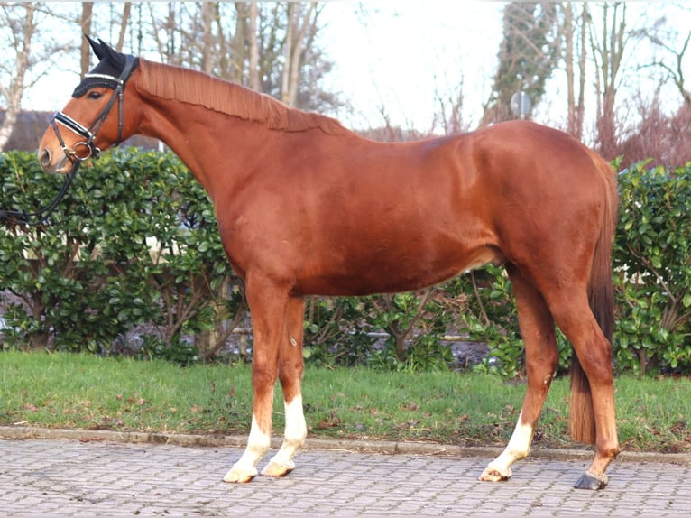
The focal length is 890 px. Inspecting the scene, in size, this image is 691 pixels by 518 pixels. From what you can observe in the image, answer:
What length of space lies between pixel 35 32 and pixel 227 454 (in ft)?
64.8

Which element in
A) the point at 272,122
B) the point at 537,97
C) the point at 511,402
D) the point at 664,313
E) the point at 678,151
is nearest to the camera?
the point at 272,122

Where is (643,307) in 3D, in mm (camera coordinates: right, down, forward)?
(2698, 437, 8070)

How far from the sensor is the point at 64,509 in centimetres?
460

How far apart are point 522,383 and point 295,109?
358cm

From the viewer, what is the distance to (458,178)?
5391mm

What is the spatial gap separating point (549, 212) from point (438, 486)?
174 centimetres

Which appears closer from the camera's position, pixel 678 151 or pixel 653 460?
pixel 653 460

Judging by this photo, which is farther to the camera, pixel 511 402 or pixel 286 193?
pixel 511 402

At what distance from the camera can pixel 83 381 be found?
745 cm

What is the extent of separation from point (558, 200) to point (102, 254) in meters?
5.30

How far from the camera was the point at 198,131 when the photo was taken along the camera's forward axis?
5.86 meters

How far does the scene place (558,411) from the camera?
662 centimetres

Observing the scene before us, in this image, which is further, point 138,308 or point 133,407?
point 138,308

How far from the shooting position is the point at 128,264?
9023mm

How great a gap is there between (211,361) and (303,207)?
13.0 ft

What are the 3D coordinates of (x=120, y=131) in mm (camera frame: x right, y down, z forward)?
(-1451, -823, 5750)

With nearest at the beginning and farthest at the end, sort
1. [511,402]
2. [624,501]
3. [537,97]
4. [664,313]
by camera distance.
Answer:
[624,501], [511,402], [664,313], [537,97]

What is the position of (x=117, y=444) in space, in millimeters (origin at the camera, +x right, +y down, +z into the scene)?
(-1622, 1320, 6352)

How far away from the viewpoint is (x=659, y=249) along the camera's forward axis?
26.3 ft

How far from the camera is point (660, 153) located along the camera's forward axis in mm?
16484

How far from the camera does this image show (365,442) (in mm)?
6238

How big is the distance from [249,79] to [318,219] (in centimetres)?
2340
